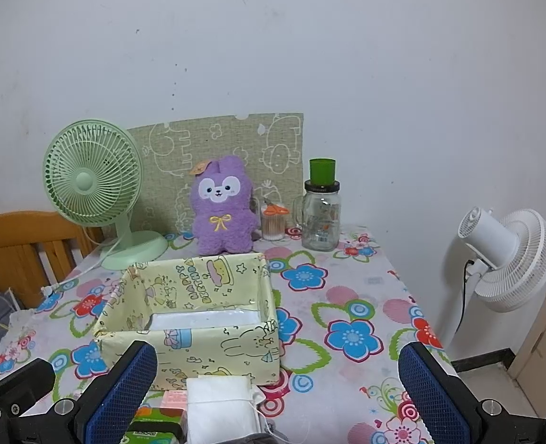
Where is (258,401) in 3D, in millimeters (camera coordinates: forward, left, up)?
(258, 15, -182)

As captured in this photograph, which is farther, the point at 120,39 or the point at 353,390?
the point at 120,39

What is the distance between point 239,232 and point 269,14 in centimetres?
51.6

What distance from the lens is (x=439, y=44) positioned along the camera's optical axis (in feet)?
1.854

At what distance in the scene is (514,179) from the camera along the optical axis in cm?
68.0

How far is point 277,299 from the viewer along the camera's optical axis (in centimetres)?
45.8

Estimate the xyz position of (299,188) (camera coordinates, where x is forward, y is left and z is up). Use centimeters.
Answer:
(70.8, -6.4, 8.3)

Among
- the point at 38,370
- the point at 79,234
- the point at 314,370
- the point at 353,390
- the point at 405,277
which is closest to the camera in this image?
the point at 38,370

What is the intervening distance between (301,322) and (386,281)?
0.189 metres

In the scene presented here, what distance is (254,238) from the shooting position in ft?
2.218

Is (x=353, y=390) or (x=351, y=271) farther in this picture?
(x=351, y=271)

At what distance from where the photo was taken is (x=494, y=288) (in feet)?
1.833

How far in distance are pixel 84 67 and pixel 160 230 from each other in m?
0.510

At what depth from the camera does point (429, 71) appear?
1.950ft

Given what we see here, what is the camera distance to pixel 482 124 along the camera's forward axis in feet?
2.078

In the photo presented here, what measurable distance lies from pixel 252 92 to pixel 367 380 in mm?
607

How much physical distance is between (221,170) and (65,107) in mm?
496

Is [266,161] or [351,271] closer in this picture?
[351,271]

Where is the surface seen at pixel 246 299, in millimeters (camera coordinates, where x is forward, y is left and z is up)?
(412, 39, -112)

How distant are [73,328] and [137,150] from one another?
33.4 centimetres

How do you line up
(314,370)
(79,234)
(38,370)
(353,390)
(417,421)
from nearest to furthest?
1. (38,370)
2. (417,421)
3. (353,390)
4. (314,370)
5. (79,234)

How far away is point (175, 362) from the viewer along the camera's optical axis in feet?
0.856

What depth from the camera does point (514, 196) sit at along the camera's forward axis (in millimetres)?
698
